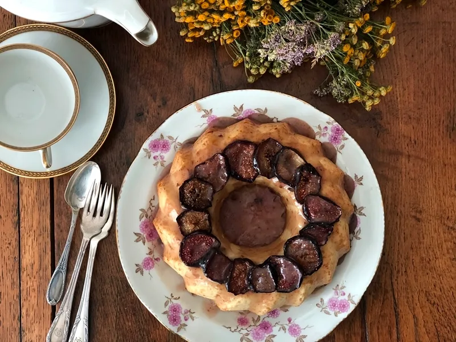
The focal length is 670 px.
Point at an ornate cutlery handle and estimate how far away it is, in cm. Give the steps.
Position in the image: (61, 268)
Opposite edges: (51, 304), (78, 210)
Size in the image = sqrt((78 - 51)^2 + (304 - 210)^2) = 98 px
Actual size ≈ 9.4 cm
Depth = focal length * actual size / size in the image = 670 * 9.4 / 98 = 64.3 cm
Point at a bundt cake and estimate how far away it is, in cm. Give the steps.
Position in the image: (253, 216)
Opposite edges: (159, 195), (349, 238)
Size in the image = sqrt((349 - 159)^2 + (238 - 195)^2) = 195 px
Actual size ≈ 17.4 cm
Depth = focal length * actual size / size in the image = 670 * 17.4 / 195 = 59.8 cm
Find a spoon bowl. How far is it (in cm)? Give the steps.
Position in the image: (82, 184)
Opposite edges: (69, 206), (94, 162)
Size in the image = sqrt((94 - 69)^2 + (206 - 162)^2) = 51 px
Actual size ≈ 4.8 cm
Depth = focal length * actual size / size in the image = 670 * 4.8 / 51 = 63.1 cm
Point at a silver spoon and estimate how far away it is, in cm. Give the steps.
Position in the image: (76, 204)
Opposite edges: (51, 304), (88, 161)
Size in the image = sqrt((88 - 51)^2 + (304 - 161)^2) = 148 px
Actual size ≈ 14.2 cm
Depth = focal length * actual size / size in the image = 670 * 14.2 / 148 = 64.3 cm
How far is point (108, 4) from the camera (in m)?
0.56
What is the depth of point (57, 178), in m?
0.66
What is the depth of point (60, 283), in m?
0.65
